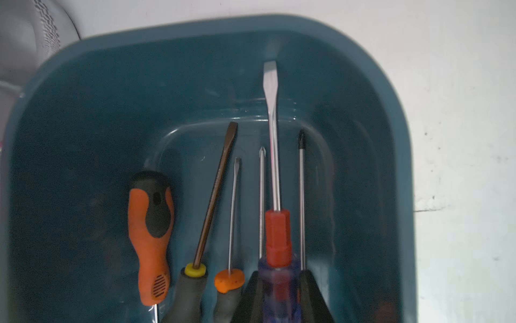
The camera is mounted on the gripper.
Imagine arms parked at each side of the frame. Which arm, right or left, would need to stretch less to reach the handle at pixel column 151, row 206?
=> Left
Would the test x < width / 2 evaluate to true for the handle?
=> Yes
After a top-bottom mirror of this image, would the part of the dark teal storage box at pixel column 133, row 101 sit in the right or left half?
=> Left
